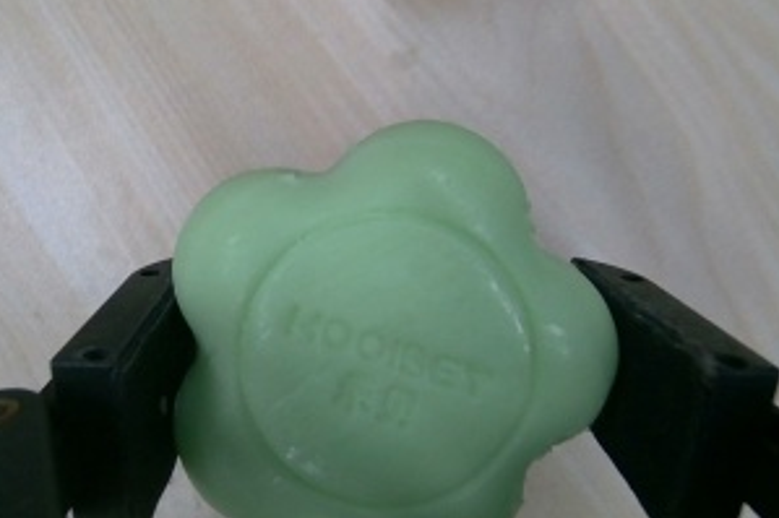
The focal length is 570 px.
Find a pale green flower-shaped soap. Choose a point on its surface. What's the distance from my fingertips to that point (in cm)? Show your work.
Where the fingertips would meet: at (369, 282), depth: about 11.2 cm
Pale green flower-shaped soap: at (407, 360), depth: about 6.9 cm
Forward = object depth - fingertip depth = 6.9 - 11.2 = -4.3 cm
Right of the fingertips: about 0.1 cm
Down from the fingertips: about 0.7 cm
Total distance = sqrt(forward^2 + right^2 + down^2) = sqrt((-4.3)^2 + 0.1^2 + 0.7^2) = 4.4 cm
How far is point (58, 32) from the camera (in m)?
0.153
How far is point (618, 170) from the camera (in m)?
0.151
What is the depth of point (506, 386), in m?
0.069
